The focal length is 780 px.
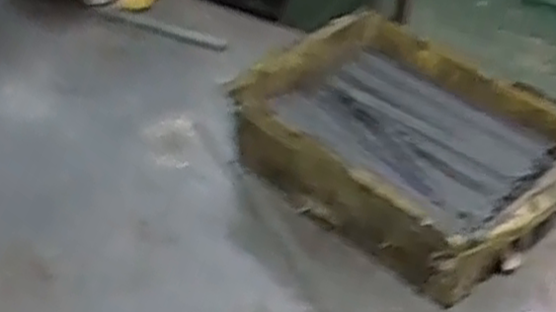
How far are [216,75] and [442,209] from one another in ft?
0.912

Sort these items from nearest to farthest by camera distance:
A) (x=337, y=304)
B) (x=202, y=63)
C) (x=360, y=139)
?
(x=337, y=304), (x=360, y=139), (x=202, y=63)

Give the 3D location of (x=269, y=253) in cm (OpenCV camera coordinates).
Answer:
(-0.6, 7.1, 56.6)

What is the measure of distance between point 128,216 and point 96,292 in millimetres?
87

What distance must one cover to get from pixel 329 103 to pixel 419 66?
0.096 m

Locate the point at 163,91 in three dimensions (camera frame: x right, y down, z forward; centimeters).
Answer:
(-10.4, -5.9, 72.3)

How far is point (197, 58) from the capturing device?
29.03 inches

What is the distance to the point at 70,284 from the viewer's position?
21.87 inches

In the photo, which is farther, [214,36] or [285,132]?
[214,36]

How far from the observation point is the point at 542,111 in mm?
590

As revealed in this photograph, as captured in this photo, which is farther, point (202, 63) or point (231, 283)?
point (202, 63)

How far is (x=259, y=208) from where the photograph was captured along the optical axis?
602 mm

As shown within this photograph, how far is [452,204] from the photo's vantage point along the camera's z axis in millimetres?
551

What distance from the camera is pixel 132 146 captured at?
67.5cm

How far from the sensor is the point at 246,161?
2.058 feet

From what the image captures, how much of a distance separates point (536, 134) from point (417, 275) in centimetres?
15.6

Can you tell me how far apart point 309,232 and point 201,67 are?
22.7 cm

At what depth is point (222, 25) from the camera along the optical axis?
761mm

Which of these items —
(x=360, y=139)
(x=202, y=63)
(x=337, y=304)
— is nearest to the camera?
(x=337, y=304)

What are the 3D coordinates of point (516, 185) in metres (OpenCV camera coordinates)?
(0.177, 0.021, 0.567)

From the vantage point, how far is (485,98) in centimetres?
63.5

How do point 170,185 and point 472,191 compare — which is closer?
point 472,191

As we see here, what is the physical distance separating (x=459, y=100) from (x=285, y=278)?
21.5 centimetres
